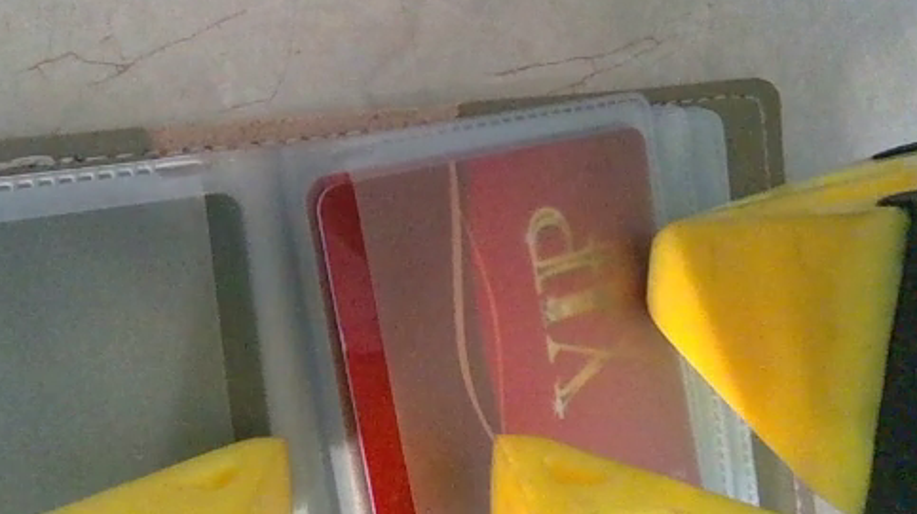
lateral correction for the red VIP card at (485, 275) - right
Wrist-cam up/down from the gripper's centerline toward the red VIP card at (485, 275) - up
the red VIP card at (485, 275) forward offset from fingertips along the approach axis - 18 mm
